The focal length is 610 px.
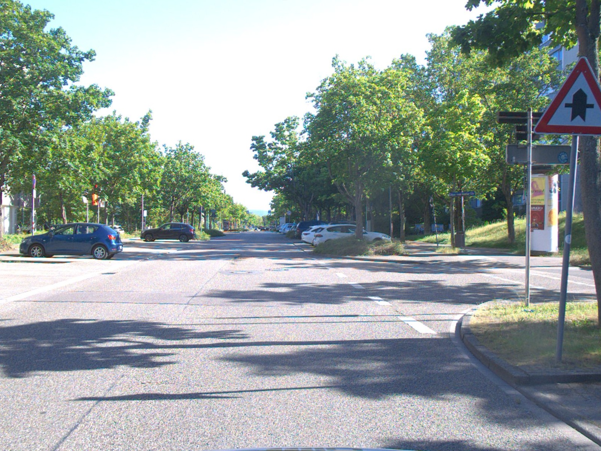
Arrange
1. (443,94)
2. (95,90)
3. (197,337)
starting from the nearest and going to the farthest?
1. (197,337)
2. (95,90)
3. (443,94)

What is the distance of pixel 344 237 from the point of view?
33420 mm

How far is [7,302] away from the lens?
1171 centimetres

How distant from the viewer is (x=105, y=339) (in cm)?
780

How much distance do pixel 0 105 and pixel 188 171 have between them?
53.6 m

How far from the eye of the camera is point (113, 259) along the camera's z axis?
2517cm

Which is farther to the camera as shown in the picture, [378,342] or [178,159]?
[178,159]

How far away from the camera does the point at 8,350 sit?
283 inches

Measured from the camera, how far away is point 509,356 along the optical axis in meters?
6.70

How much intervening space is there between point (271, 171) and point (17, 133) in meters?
44.7

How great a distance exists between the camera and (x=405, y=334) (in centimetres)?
846

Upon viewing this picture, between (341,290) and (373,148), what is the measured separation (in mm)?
16171

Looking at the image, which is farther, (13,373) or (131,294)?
(131,294)

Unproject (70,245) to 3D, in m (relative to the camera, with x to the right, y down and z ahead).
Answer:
(-9.22, 0.75, 23.99)

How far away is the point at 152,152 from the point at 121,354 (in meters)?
39.5

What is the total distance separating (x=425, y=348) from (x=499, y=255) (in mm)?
22687

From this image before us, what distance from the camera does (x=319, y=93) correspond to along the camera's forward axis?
32.5 metres

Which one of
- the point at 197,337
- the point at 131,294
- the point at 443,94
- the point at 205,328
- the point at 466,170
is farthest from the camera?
the point at 443,94

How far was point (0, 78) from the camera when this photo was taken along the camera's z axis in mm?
24517

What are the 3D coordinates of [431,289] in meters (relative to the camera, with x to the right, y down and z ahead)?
(3.10, 1.45, 14.46)

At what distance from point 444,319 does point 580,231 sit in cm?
2927

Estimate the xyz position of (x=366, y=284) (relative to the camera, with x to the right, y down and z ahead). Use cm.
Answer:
(169, 144, 1556)

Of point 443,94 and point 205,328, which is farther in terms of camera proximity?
point 443,94
